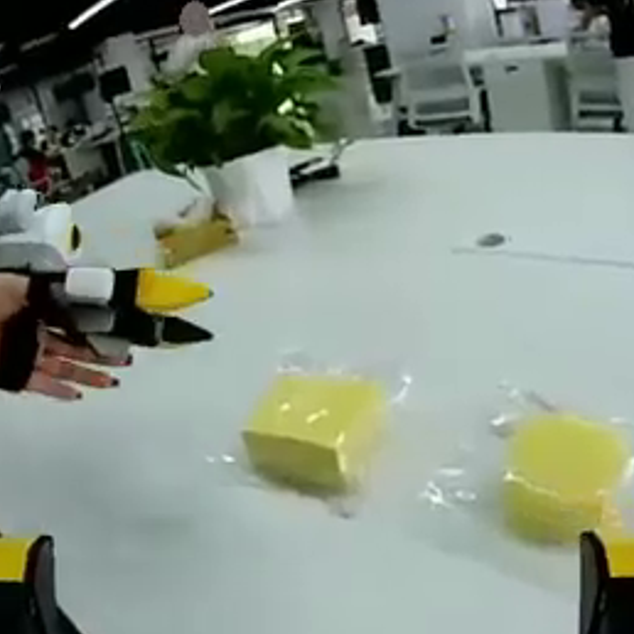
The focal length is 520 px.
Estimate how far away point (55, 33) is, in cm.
497.6
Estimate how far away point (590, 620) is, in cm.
7.2
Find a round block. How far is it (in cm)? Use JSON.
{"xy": [566, 473], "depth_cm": 26.5}
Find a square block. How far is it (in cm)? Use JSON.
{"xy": [315, 431], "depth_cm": 35.4}
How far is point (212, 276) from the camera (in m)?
0.768
